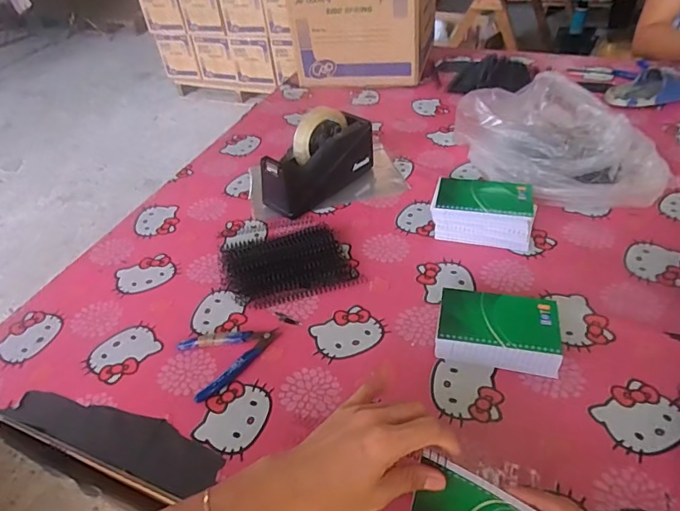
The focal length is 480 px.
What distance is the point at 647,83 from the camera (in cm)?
98.6

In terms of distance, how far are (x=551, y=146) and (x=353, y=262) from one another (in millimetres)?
332

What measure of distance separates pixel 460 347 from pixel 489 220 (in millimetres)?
217

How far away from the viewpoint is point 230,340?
581 millimetres

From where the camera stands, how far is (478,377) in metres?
0.528

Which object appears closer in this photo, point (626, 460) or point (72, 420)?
point (626, 460)

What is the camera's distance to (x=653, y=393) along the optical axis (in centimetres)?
50.2

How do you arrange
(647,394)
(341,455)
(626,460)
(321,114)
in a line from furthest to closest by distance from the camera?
1. (321,114)
2. (647,394)
3. (626,460)
4. (341,455)

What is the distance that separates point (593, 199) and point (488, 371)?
0.349m

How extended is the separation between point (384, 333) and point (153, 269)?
14.16 inches

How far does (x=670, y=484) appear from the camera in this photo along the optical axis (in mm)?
432

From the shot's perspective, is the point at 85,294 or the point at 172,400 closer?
the point at 172,400

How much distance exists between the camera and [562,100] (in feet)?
2.502

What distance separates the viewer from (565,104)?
74.7 centimetres

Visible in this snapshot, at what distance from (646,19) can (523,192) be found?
0.861 meters

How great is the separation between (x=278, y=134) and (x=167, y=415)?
2.152 ft

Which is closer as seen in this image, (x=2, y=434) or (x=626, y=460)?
(x=626, y=460)

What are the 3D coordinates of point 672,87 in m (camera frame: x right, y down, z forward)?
(0.672, -0.339, 0.962)

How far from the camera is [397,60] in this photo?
1079mm

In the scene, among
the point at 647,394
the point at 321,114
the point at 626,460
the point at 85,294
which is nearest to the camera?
the point at 626,460

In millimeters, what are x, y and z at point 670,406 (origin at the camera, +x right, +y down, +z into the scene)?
(339, 155, 489)

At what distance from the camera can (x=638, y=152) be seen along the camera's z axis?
0.757 metres

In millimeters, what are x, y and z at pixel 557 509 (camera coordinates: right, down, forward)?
(159, 186, 348)
